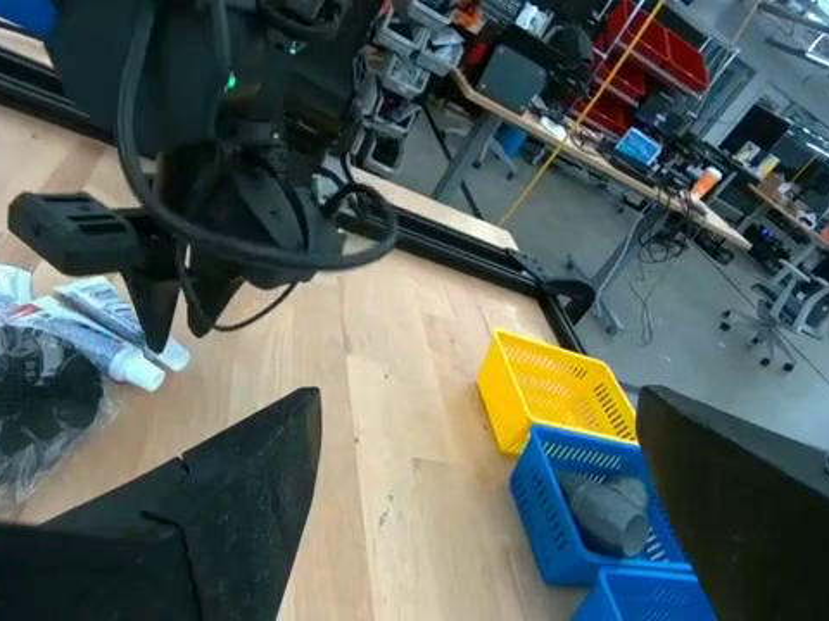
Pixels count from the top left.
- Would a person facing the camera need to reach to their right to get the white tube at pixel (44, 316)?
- yes
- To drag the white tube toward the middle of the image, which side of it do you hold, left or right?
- right
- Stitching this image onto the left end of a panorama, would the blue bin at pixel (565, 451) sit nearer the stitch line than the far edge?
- yes
